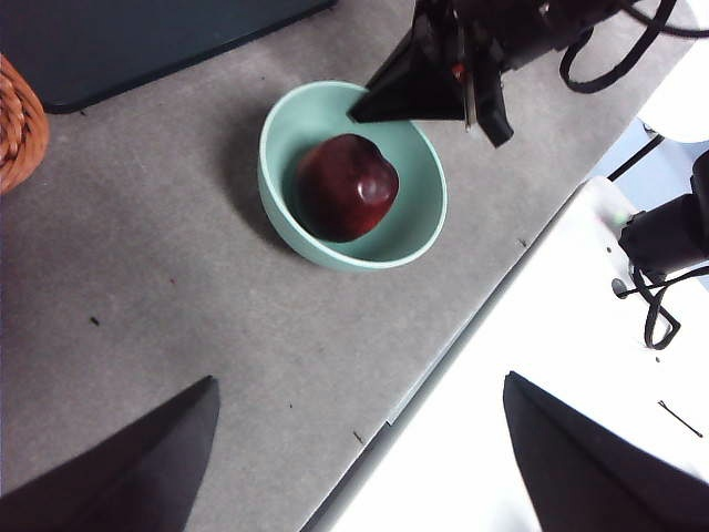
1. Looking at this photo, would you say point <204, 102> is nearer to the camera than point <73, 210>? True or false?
false
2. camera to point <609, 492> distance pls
roughly 0.077 m
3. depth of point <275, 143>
roughly 0.301 m
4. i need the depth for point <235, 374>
roughly 0.282 m
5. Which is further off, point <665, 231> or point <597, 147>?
point <597, 147>
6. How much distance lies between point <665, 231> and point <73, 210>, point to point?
roughly 0.447 m
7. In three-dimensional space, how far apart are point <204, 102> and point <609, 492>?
roughly 0.320 m
